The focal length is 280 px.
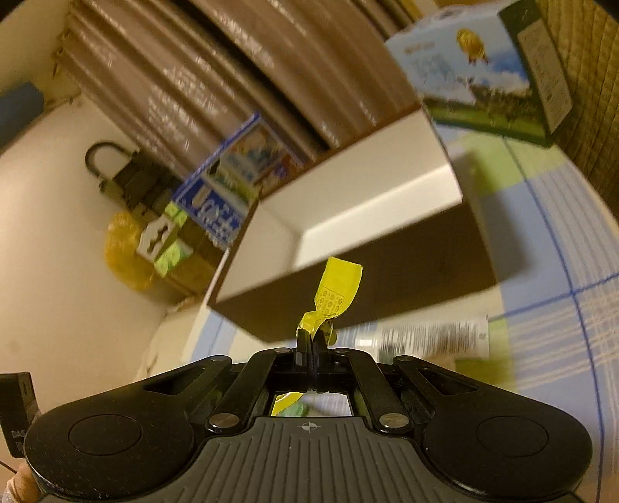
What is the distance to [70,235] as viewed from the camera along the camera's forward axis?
1374mm

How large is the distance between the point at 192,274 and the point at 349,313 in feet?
4.182

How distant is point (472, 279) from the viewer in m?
0.249

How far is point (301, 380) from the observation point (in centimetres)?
9.7

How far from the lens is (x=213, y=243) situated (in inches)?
54.93

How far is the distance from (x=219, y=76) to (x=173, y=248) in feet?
3.110

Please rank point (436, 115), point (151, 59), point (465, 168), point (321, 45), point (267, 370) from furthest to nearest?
1. point (151, 59)
2. point (321, 45)
3. point (436, 115)
4. point (465, 168)
5. point (267, 370)

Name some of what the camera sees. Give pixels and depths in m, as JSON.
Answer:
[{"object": "yellow snack packet", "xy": [335, 293], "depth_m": 0.126}]

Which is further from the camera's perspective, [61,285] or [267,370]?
[61,285]

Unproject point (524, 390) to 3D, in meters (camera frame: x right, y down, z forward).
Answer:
(0.178, 0.102, 0.175)

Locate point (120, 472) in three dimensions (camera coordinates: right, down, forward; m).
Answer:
(-0.035, 0.037, 0.034)

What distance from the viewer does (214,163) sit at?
583 millimetres

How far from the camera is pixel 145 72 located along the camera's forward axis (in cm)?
125.6

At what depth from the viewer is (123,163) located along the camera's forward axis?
173.6 cm

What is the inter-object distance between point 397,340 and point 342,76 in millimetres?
1350

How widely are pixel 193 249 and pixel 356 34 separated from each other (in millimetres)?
1288

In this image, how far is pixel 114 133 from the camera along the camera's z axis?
5.491 feet

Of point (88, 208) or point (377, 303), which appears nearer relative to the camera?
point (377, 303)
